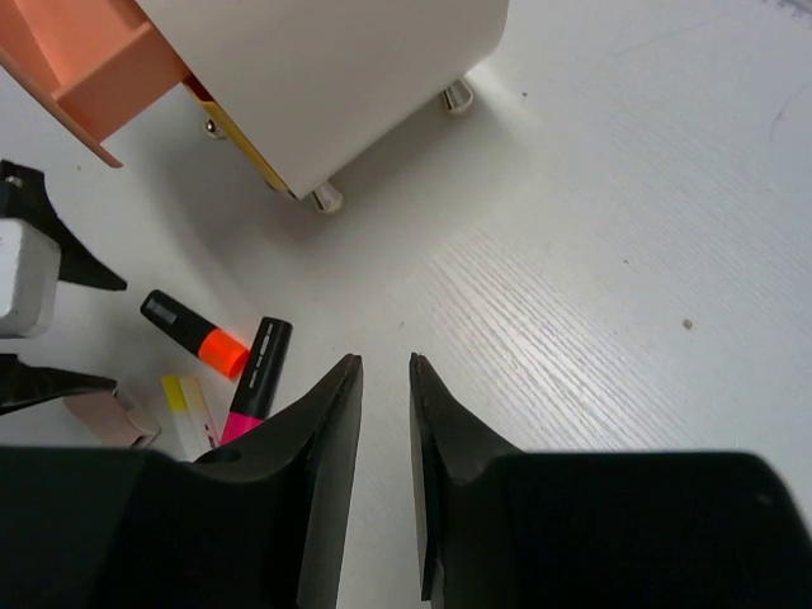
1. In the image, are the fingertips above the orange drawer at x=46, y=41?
no
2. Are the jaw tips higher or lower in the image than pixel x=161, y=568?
higher
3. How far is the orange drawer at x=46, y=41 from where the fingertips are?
0.243 metres
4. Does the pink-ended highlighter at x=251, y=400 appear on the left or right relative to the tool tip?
left
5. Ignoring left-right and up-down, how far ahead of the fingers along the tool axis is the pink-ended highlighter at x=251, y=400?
0.091 metres
